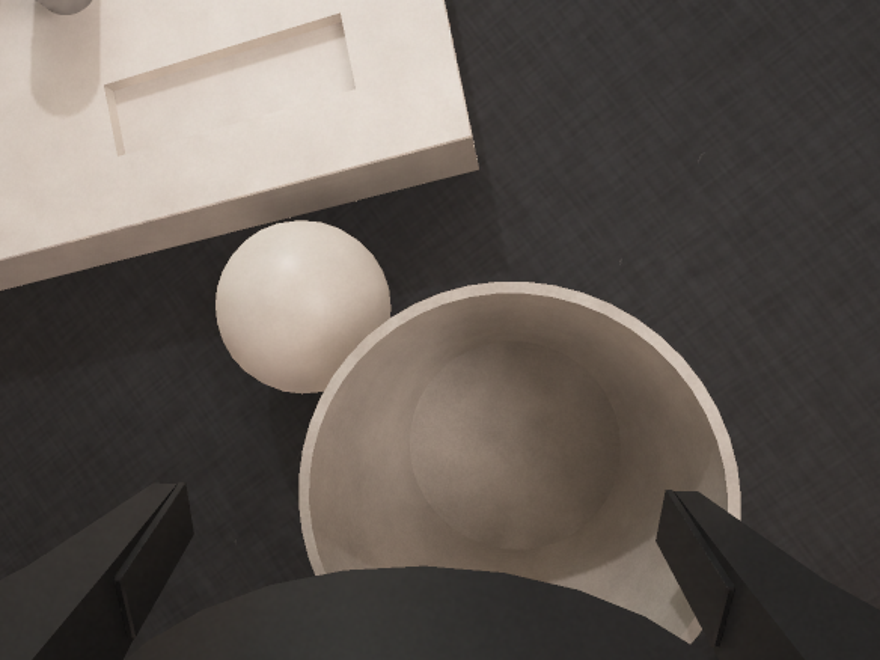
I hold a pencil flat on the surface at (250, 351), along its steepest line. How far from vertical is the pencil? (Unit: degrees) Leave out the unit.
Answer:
51
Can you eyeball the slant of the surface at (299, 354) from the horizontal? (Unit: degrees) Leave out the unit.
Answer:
37
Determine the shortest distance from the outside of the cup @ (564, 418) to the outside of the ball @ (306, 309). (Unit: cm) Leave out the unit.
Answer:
0.9
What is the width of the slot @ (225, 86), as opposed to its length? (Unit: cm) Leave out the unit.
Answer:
2.5
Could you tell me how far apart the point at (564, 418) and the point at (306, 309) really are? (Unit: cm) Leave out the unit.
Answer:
9.9
